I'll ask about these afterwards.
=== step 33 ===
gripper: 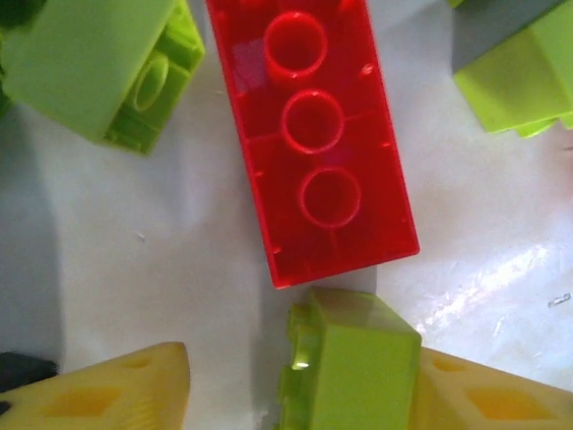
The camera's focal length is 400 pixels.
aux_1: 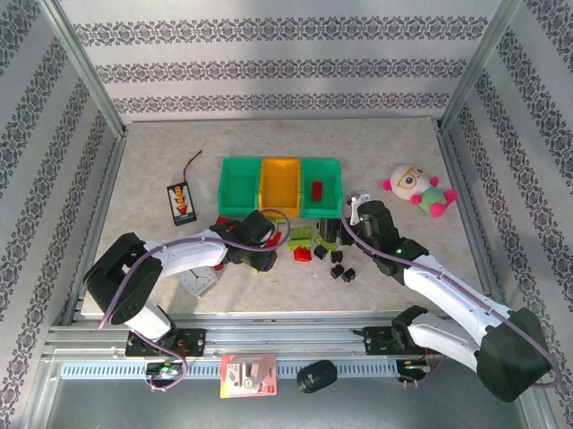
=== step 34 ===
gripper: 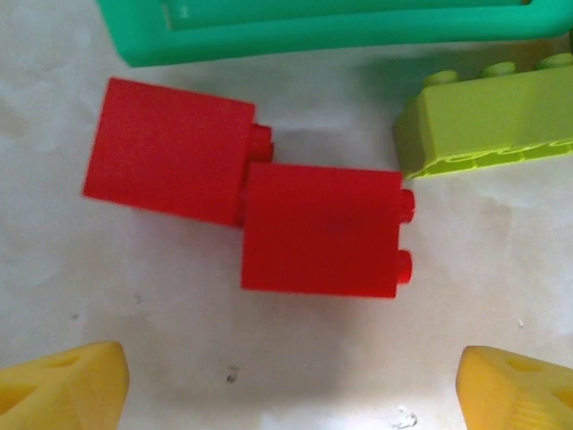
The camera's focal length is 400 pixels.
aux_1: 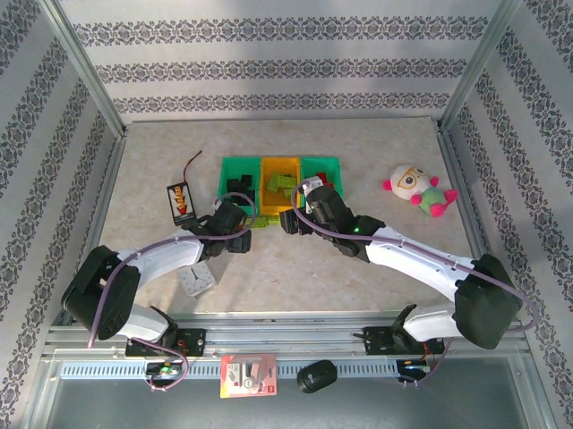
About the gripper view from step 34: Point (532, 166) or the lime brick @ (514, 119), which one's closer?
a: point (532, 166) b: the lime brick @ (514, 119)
b: the lime brick @ (514, 119)
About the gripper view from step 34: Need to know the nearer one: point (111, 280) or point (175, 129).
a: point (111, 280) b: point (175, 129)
b: point (175, 129)
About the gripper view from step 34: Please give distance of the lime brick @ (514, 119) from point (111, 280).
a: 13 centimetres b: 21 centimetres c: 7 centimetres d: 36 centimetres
a: 13 centimetres
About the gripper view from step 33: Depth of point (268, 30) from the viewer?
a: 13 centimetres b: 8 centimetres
b: 8 centimetres
